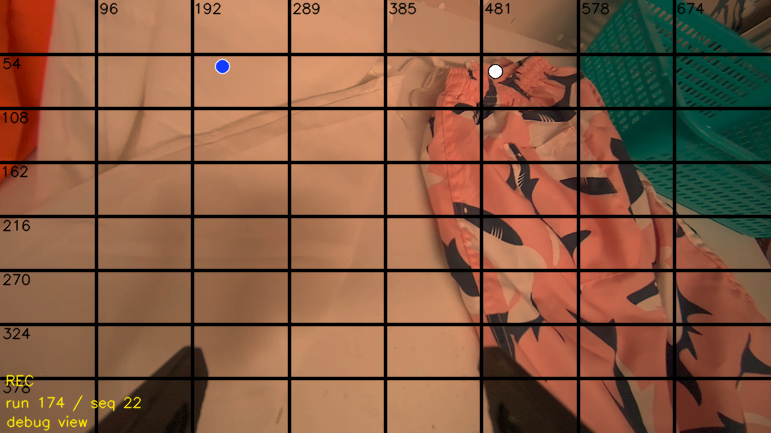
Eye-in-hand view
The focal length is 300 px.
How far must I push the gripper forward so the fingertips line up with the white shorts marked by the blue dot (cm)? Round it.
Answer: 17 cm
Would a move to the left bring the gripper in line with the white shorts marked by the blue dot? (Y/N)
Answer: Y
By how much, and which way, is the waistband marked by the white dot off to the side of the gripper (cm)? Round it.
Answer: 17 cm to the right
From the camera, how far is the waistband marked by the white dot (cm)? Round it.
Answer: 34 cm
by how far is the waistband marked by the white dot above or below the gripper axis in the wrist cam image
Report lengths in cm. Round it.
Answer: 5 cm up
